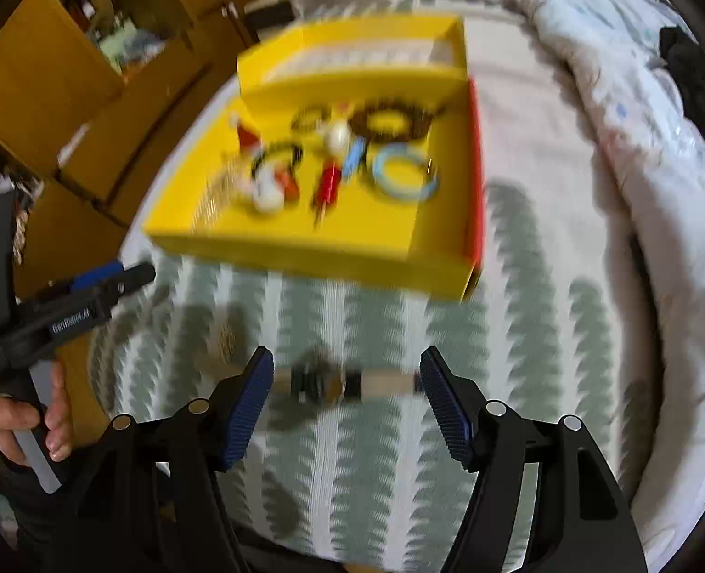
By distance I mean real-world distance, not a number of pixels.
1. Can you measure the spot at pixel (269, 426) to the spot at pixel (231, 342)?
Approximately 88 millimeters
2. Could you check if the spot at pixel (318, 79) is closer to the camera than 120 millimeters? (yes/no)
No
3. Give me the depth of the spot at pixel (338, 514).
Approximately 175 millimeters
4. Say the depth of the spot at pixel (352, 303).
Approximately 223 millimeters
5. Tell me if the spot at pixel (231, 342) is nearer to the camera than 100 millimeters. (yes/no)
No
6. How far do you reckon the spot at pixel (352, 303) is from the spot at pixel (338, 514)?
Approximately 178 millimeters
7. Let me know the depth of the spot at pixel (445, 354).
Approximately 196 millimeters
